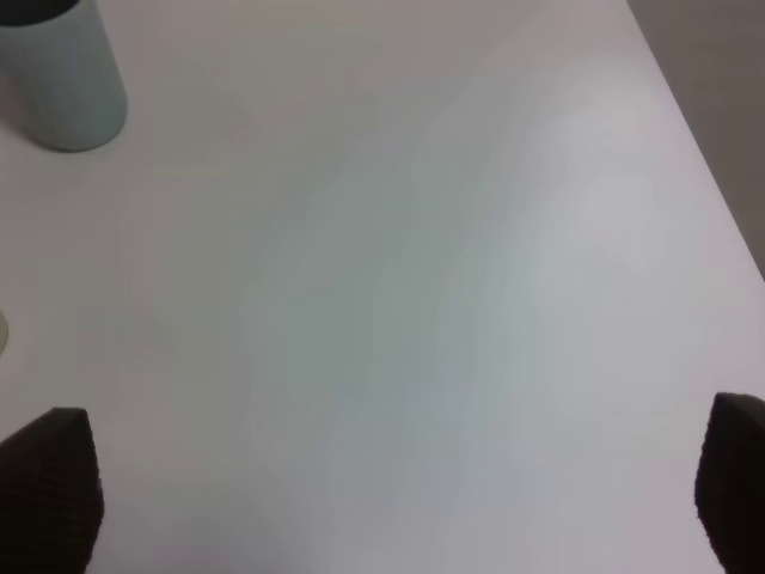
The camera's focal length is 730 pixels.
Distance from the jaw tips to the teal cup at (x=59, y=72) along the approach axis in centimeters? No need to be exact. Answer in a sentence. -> Along the gripper's pointing direction, the teal cup at (x=59, y=72) lies ahead of the fingertips by 33 cm.
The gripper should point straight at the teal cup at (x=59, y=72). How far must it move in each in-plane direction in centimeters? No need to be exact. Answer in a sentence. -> Lining up the fingers on the teal cup at (x=59, y=72) means moving them 18 cm to the left and 3 cm up.
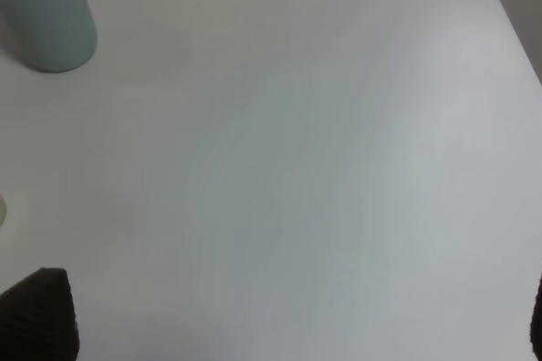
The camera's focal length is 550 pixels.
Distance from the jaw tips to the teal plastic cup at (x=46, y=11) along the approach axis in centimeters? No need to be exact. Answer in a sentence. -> Along the gripper's pointing direction, the teal plastic cup at (x=46, y=11) lies ahead of the fingertips by 31 cm.
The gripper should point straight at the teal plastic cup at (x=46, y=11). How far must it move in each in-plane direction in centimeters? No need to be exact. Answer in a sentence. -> Lining up the fingers on the teal plastic cup at (x=46, y=11) means moving them 17 cm to the left and 3 cm up.
